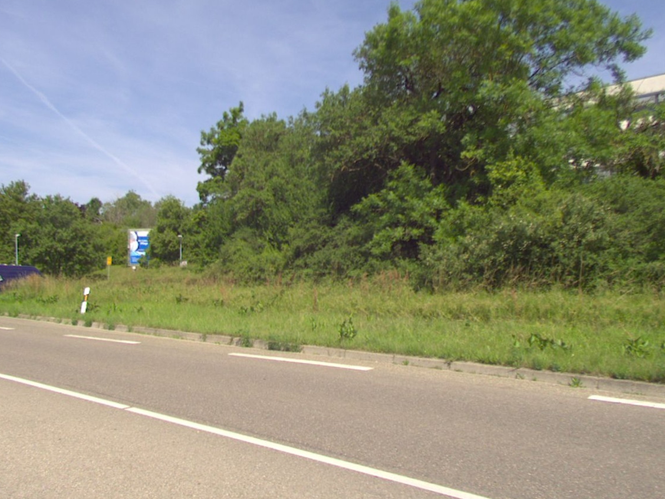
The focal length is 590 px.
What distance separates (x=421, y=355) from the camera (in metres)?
9.48

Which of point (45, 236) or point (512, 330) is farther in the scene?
point (45, 236)

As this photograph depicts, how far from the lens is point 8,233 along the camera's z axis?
6689cm

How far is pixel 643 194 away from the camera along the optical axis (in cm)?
1695

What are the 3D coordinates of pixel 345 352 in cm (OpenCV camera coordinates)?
(20, 174, 1028)

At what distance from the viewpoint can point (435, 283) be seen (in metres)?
19.5

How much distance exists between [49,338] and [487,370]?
35.0 feet

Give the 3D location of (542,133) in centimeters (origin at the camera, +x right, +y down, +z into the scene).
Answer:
(639, -345, 1911)

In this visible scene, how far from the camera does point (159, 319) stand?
1670cm

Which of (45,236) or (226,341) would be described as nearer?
(226,341)

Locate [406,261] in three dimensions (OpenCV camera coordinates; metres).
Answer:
(2.59, 0.43, 21.45)

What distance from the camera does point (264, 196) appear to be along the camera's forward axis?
29777 mm

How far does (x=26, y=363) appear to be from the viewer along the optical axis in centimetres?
963

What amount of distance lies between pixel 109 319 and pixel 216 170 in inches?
1120

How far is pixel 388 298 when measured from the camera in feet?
47.8

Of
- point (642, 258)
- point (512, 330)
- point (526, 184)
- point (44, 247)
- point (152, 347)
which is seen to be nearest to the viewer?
point (512, 330)

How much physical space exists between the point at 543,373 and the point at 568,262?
882 centimetres

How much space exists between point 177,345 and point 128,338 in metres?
2.21

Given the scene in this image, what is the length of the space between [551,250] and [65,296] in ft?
64.3

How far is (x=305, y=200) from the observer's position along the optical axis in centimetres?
2804

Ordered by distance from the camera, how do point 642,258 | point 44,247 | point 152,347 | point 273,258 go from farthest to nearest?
point 44,247, point 273,258, point 642,258, point 152,347

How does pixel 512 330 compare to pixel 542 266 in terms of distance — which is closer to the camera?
pixel 512 330

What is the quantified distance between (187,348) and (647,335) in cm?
818
